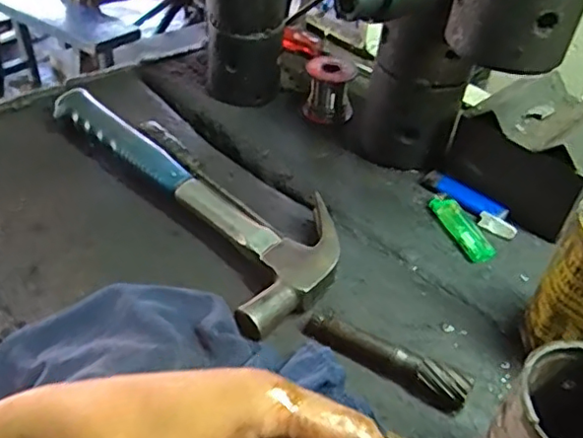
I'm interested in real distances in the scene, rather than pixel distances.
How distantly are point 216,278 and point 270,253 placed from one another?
0.056 meters

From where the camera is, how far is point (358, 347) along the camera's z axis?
1.360 ft

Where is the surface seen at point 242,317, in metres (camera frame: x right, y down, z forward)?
(-0.035, 0.069, 0.424)

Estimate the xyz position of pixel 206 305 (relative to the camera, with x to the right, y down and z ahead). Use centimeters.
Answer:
(-6.0, 6.1, 42.4)

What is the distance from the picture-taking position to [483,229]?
0.525m

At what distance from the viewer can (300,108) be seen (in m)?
0.667

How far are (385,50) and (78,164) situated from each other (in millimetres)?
307

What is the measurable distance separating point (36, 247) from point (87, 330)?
12.0 centimetres

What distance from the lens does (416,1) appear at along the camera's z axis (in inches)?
12.26

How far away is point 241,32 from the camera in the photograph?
59.7 cm

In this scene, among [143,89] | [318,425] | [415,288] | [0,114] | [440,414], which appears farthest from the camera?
[143,89]

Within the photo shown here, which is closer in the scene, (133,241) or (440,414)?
(440,414)

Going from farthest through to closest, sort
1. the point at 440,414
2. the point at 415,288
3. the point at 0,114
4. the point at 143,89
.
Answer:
1. the point at 143,89
2. the point at 0,114
3. the point at 415,288
4. the point at 440,414

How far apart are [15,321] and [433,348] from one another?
0.974 feet

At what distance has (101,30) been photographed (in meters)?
2.575

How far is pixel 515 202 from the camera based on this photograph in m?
0.614

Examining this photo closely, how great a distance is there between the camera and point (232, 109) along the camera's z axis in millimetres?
659

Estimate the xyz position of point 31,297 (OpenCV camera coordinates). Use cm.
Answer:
(-19.3, 5.8, 44.2)

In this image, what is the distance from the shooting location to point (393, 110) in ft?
1.823

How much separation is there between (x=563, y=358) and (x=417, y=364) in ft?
0.357

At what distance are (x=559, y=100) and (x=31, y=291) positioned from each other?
0.488 m

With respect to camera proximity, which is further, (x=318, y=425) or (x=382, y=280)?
(x=382, y=280)

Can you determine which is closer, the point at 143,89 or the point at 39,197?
the point at 39,197
